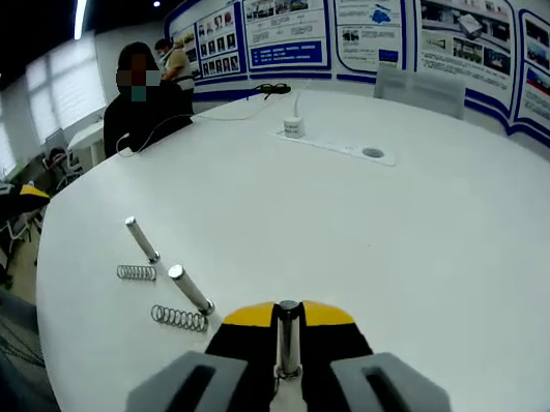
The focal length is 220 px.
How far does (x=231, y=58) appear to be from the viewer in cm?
255.6

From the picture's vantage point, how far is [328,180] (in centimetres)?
30.2

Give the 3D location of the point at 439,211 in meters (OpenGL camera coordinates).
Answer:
(0.211, -0.009, -0.222)

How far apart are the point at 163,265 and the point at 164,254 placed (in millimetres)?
17

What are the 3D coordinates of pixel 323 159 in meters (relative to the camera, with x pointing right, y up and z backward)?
(0.081, 0.078, -0.354)

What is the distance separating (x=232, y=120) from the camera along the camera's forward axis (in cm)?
61.8

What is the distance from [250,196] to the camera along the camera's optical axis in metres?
0.292

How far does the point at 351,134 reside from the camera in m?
0.440

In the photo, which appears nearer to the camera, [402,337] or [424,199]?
[402,337]

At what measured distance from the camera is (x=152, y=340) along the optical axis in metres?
0.141

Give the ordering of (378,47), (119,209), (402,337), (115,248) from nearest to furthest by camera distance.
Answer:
(402,337) < (115,248) < (119,209) < (378,47)

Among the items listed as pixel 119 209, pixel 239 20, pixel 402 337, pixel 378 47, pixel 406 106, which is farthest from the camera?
pixel 239 20

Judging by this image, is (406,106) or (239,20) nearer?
(406,106)

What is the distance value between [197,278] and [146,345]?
86 millimetres

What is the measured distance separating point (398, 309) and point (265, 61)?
9.341 feet

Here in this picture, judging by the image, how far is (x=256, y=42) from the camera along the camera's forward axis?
2167 mm

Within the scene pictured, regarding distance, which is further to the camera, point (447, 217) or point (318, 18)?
point (318, 18)

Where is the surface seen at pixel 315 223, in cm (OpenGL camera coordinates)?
(4.4, -1.9, -23.7)

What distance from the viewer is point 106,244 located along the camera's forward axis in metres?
0.239

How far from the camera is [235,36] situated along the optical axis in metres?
2.266

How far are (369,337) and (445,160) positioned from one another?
1.231ft

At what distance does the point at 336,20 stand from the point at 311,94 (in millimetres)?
1470

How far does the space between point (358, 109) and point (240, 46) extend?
2.613m
